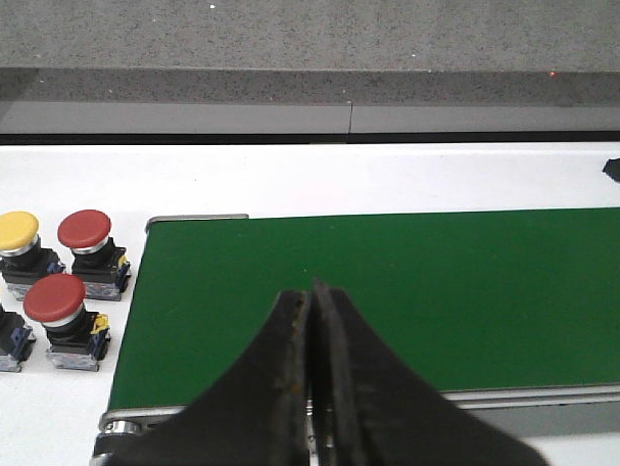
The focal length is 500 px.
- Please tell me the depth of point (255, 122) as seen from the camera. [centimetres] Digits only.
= 55.9
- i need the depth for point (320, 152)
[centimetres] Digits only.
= 56.8
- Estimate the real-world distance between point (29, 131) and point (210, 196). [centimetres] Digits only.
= 23.2
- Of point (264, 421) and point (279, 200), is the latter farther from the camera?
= yes
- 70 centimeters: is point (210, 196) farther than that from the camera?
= no
